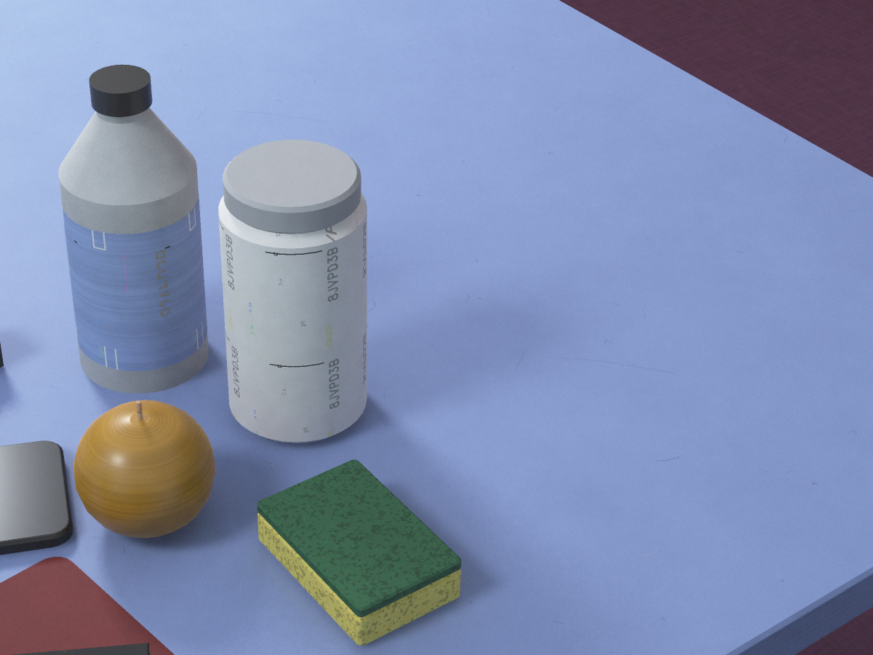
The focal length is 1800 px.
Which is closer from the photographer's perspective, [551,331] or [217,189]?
[551,331]

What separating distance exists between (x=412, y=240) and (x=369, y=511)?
273 mm

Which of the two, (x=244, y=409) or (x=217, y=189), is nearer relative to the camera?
(x=244, y=409)

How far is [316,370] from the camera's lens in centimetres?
89.6

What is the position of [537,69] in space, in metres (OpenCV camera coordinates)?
(0.071, -0.181, 1.265)

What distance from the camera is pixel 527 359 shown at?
39.03 inches

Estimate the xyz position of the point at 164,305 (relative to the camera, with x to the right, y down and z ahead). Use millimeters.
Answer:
(-140, -11, 931)

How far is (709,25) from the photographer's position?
9.551 ft

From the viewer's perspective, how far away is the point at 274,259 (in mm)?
855

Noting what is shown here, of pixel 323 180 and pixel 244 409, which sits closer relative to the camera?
pixel 323 180

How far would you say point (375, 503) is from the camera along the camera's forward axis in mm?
855

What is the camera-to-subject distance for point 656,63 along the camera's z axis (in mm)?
1277

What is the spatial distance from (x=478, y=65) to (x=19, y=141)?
1.058ft

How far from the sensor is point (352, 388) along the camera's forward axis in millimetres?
919

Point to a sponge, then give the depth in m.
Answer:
(359, 551), 0.828 m

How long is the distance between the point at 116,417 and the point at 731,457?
12.34 inches

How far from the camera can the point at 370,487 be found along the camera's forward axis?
864mm

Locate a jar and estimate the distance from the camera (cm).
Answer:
(295,290), 86.5 cm

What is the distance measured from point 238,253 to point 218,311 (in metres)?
0.162
